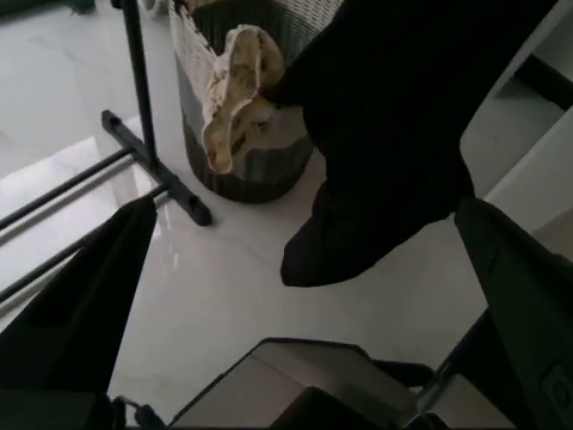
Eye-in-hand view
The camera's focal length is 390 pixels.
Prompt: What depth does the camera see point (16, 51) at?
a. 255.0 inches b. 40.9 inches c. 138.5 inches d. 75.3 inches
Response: b.

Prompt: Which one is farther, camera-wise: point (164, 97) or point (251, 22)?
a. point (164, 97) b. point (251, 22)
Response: a.

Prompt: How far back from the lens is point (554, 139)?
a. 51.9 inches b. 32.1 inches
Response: b.

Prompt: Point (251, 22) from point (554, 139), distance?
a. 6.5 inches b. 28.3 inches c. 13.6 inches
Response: b.

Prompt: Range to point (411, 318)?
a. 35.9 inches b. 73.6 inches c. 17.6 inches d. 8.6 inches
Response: a.

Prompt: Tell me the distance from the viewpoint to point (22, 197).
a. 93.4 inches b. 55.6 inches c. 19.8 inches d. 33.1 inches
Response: d.

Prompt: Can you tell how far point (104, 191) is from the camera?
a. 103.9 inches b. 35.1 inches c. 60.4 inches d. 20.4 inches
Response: b.

